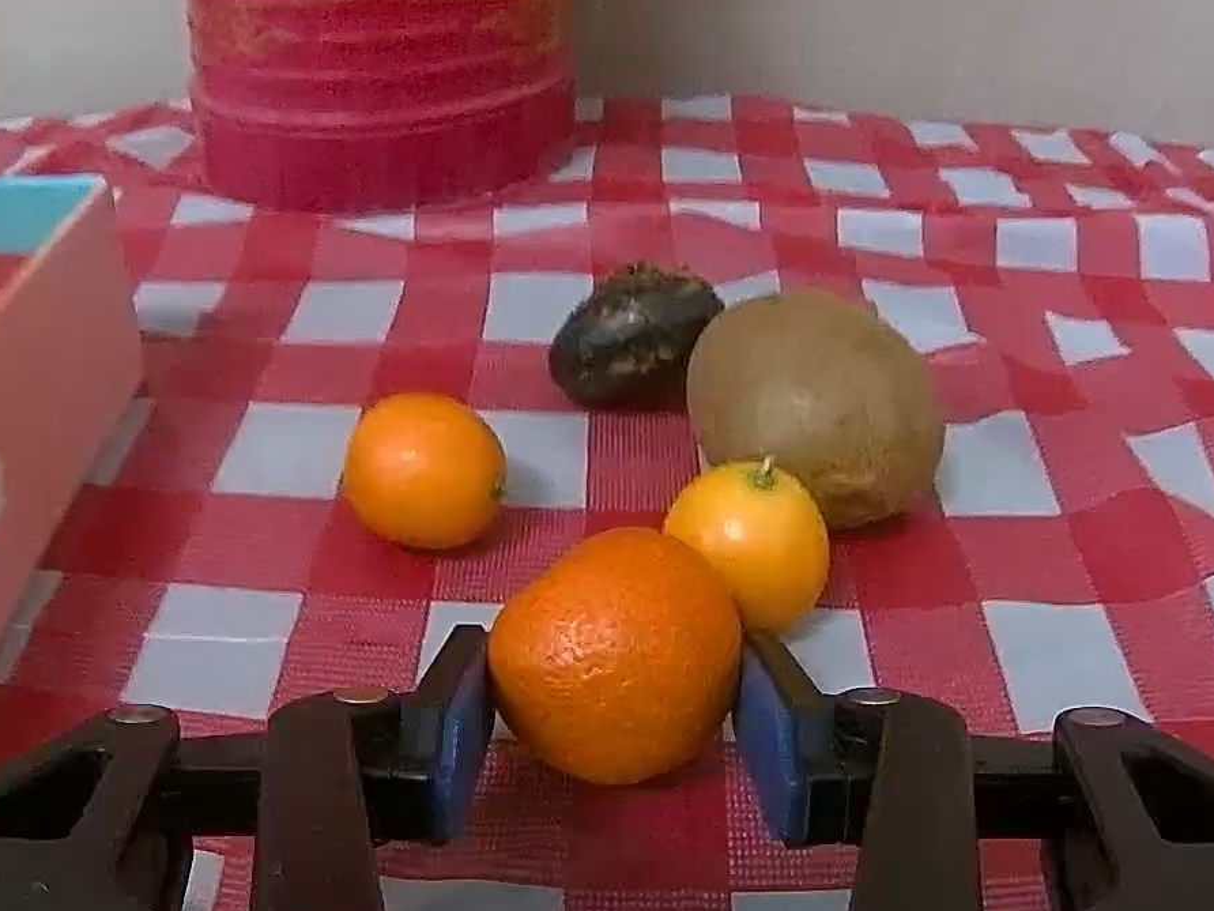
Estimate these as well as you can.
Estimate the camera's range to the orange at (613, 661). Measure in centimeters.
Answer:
Measured from the camera, the orange at (613, 661) is 13.2 centimeters away.
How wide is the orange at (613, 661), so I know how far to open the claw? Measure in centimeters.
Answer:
The estimated width of the orange at (613, 661) is 3.6 centimeters.
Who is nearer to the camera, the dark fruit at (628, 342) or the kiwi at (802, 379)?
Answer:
Between the dark fruit at (628, 342) and the kiwi at (802, 379), the one closer to the camera is the kiwi.
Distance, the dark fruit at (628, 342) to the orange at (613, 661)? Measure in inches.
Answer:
The dark fruit at (628, 342) and the orange at (613, 661) sit about 4.5 inches from each other.
